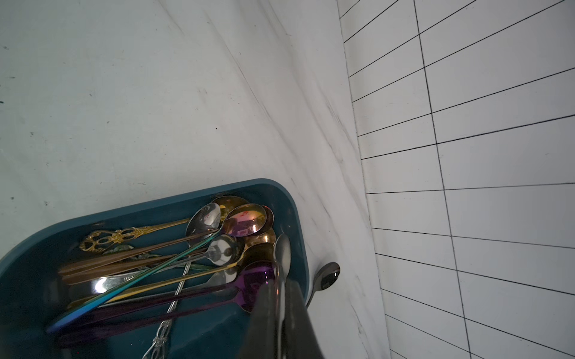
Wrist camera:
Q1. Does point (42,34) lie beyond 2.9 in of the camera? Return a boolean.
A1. true

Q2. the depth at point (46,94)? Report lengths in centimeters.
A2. around 18.4 cm

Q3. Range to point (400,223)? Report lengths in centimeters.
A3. around 43.2 cm

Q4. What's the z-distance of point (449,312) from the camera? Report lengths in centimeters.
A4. around 37.4 cm

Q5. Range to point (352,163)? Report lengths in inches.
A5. around 17.0 in

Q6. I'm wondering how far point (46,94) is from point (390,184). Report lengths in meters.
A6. around 0.532 m

